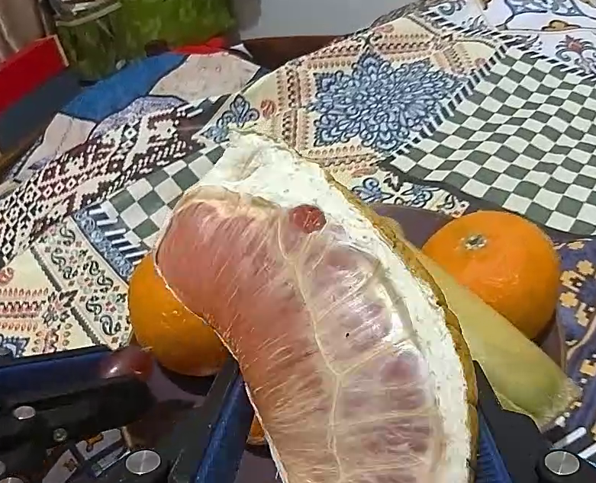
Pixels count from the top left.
the spot at pixel (571, 458) depth (from camera) (mm) ... 69
estimated depth of the spot at pixel (536, 281) (mm) ... 157
camera depth of the spot at pixel (158, 360) (mm) ... 189
depth to the spot at pixel (519, 148) (mm) ... 293
